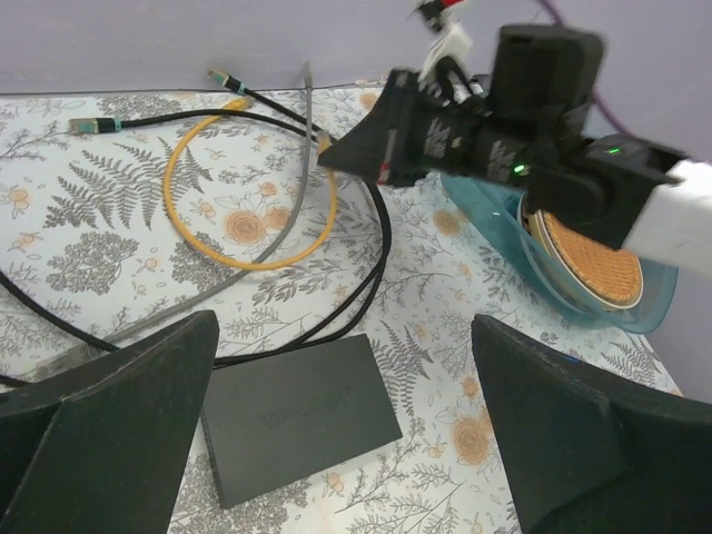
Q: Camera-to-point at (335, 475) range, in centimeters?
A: Roughly 37.0 centimeters.
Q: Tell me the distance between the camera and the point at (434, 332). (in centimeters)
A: Roughly 47.9 centimeters.
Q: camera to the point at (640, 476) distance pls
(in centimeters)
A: Roughly 6.4 centimeters.
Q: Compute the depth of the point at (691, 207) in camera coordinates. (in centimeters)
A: Roughly 26.2 centimeters.
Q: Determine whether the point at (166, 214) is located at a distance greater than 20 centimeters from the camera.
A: Yes.
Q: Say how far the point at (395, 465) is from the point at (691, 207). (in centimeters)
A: Roughly 30.2 centimeters.
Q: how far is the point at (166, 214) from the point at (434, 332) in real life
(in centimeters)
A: Roughly 30.1 centimeters.
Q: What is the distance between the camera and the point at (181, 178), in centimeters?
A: Roughly 43.8 centimeters.
